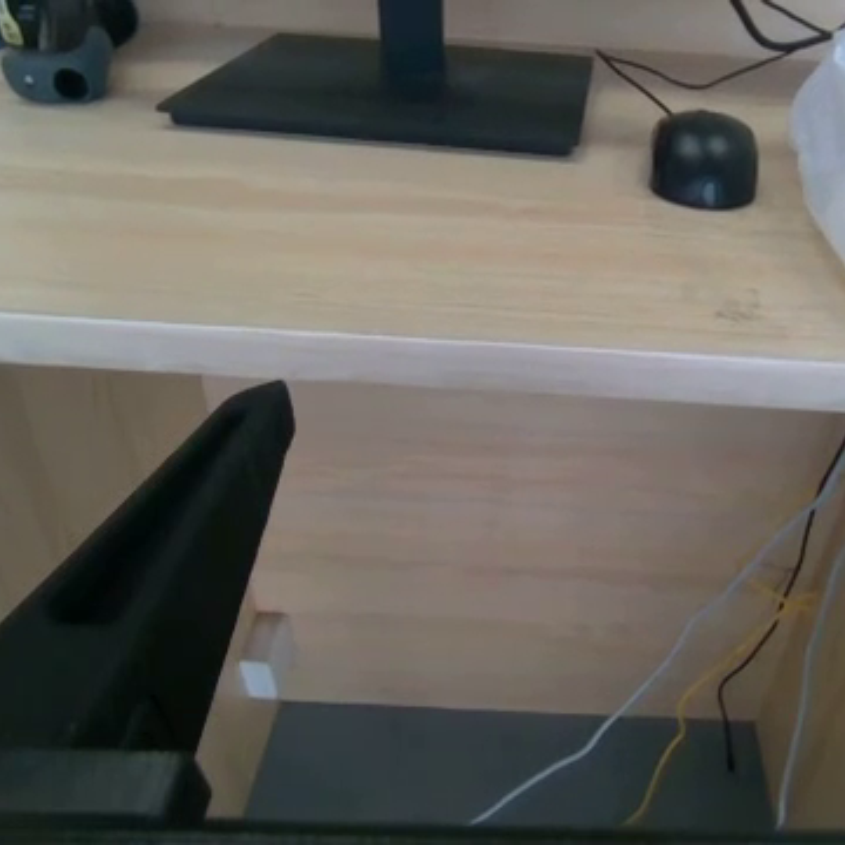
Prompt: Jaw opening for the black mouse?
[A] 0.227m
[B] 0.050m
[C] 0.106m
[D] 0.484m
Response: B

